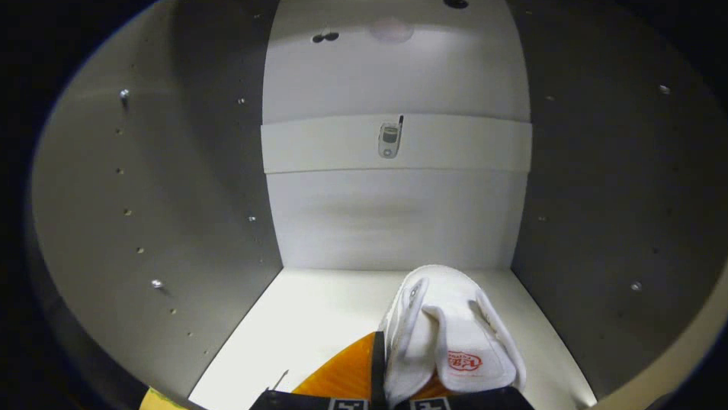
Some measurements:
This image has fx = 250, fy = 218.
Query: Between the surface at (199, 199) and the surface at (546, 214), which is further from where the shot was taken? Format: JSON
Result: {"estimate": "surface at (546, 214)"}
Query: In this picture, how far from the camera is the surface at (556, 168) (centimeters)? Format: JSON
Result: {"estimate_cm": 22.8}
Query: Can you estimate how far the surface at (199, 199) is from the surface at (314, 302) (centimeters)? Format: JSON
Result: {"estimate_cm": 21.3}
